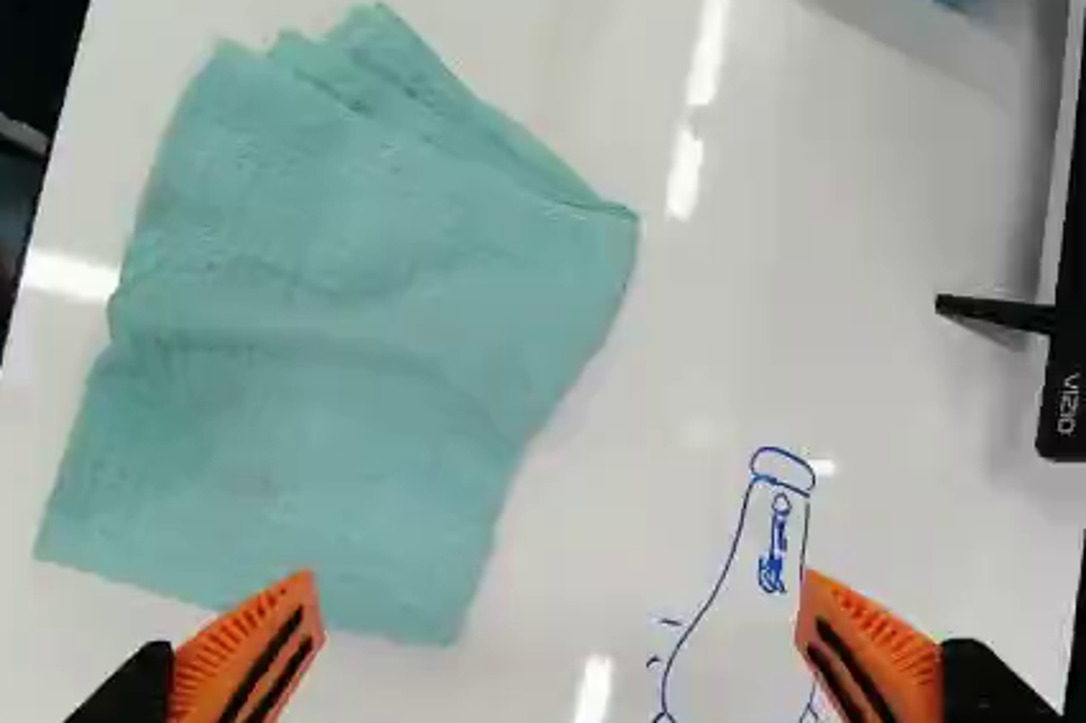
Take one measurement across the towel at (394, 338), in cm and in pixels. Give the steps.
True span ≈ 17.9 cm
Opposite edges: (125, 254), (564, 392)
Span in pixels = √((564 - 125)² + (392 - 254)²) = 460 px
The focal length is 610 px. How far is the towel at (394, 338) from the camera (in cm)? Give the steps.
Depth = focal length × true span / span in pixels = 610 × 17.9 / 460 = 23.7 cm
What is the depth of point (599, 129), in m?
0.30
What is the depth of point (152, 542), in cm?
22.9
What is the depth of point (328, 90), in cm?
24.8
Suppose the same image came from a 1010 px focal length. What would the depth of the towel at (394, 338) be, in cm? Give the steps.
Depth = focal length × true span / span in pixels = 1010 × 17.9 / 460 = 39.3 cm
